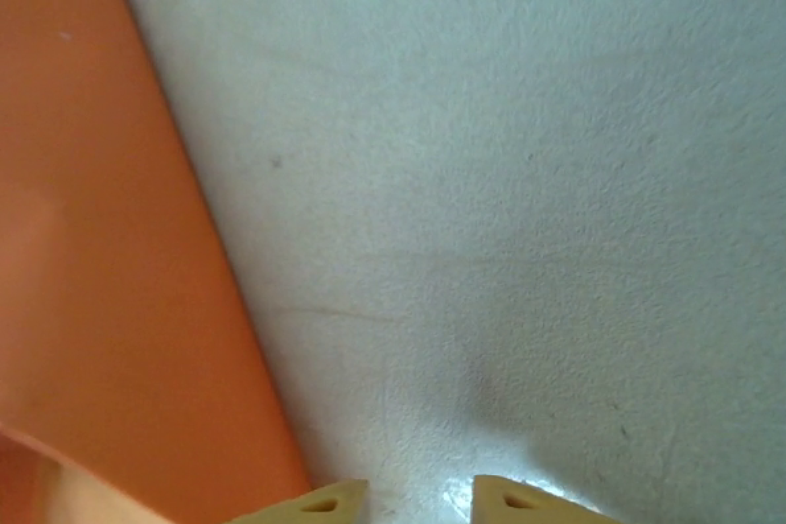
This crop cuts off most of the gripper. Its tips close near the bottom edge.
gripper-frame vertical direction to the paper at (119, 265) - up
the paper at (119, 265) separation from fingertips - 86mm
